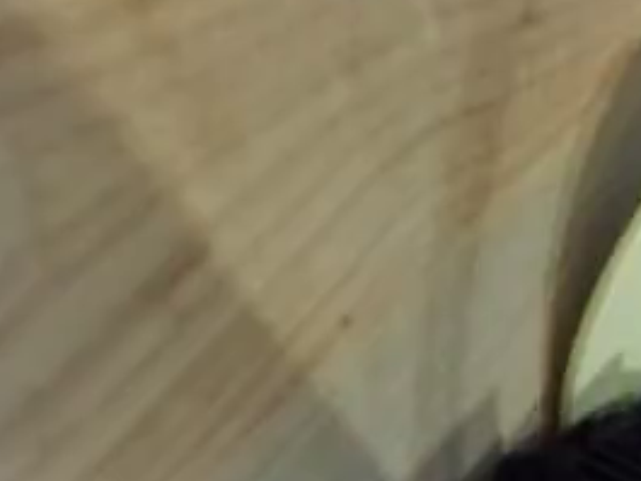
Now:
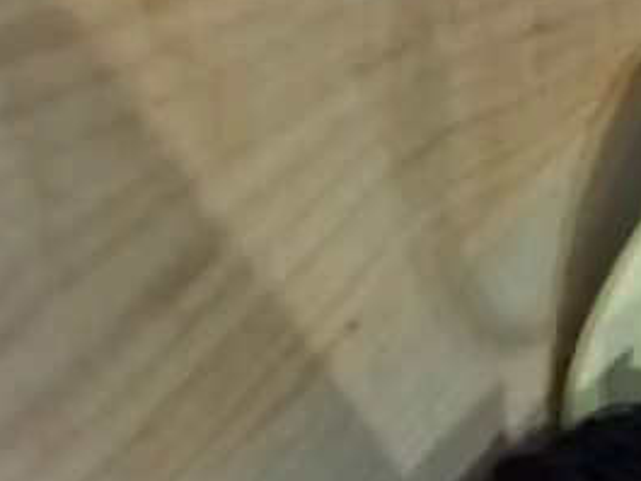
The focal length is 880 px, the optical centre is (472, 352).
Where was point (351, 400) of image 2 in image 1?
[348, 396]
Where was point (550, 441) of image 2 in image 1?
[548, 441]
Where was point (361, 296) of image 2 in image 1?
[355, 291]
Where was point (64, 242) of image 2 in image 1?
[56, 241]
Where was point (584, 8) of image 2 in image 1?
[572, 2]
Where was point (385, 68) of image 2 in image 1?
[374, 64]
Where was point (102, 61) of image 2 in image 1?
[90, 60]
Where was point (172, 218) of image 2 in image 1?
[164, 216]
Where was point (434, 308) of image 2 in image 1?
[429, 303]
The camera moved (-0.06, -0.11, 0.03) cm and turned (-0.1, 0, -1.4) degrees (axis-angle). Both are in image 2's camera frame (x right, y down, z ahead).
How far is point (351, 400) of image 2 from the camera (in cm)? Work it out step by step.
In image 1: (348, 396)
Lens distortion: small
With the camera's turn undone = (348, 396) rotated by (0.1, 0, 1.4) degrees = (347, 391)
Disparity in y = 391 − 400 = -9 px, too small to triangulate
Depth by eye ≈ 11.1 cm
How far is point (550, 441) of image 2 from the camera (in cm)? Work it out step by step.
In image 1: (548, 441)
Lens distortion: small
With the camera's turn undone = (548, 441) rotated by (0.1, 0, 1.4) degrees = (546, 441)
Disparity in x = 546 − 550 = -4 px, too small to triangulate
Depth by eye ≈ 16.8 cm
